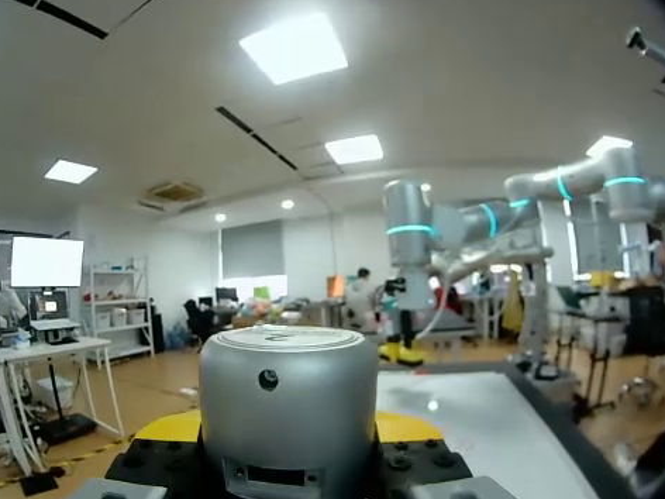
Does point (348,140) or point (292,222) sit farther from the camera?
Point (292,222).
Does point (144,198) or point (237,130) sit farther from the camera?
Point (144,198).
Does point (457,171) or point (158,413) sit farther from the camera?
Point (457,171).
Compute the depth of point (151,193) in camera coordinates.
3.93 metres.
Tell me the distance between point (237,130) and point (457,171).
3.03 metres.
What is the direct line distance between point (144,198) and point (292,222)?
2.79 metres.
